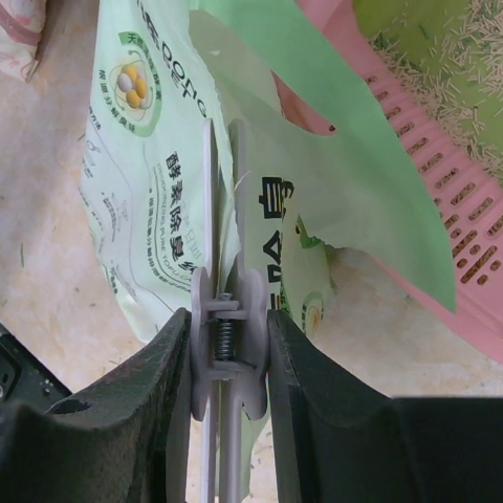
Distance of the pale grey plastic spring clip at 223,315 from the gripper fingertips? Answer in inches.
~0.6 inches.

